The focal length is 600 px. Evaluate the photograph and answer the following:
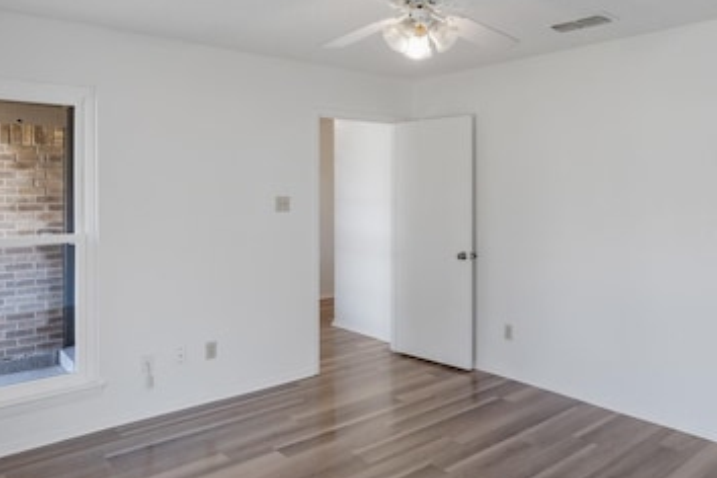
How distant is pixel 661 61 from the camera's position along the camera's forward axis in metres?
3.51

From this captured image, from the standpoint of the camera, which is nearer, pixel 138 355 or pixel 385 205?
pixel 138 355

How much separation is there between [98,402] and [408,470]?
202cm

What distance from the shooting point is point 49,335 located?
161 inches

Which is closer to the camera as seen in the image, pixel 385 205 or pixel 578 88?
pixel 578 88

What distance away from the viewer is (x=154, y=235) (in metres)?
4.18

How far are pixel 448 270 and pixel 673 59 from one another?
2.39 metres

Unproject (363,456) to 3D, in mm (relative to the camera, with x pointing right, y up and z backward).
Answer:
(54, -1207, -3500)

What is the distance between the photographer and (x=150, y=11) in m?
3.49

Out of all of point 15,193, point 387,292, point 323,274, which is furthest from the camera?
point 323,274

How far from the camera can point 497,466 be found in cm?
329

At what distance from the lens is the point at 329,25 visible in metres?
3.60

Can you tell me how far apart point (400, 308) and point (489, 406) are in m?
1.54

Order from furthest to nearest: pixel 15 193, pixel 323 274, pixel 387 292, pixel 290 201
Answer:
pixel 323 274 > pixel 387 292 > pixel 290 201 > pixel 15 193

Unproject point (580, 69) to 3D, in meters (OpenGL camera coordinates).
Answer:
(1.57, 1.19, -3.99)

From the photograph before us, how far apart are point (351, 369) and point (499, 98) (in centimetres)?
252

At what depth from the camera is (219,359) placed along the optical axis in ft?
14.8

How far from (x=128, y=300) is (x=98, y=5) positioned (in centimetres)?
181

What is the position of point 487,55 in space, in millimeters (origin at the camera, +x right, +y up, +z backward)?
(964, 1362, -4296)

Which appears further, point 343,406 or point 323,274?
point 323,274

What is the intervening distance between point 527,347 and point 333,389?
1.50 m

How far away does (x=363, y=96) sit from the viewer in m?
5.07

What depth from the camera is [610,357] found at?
13.0 ft
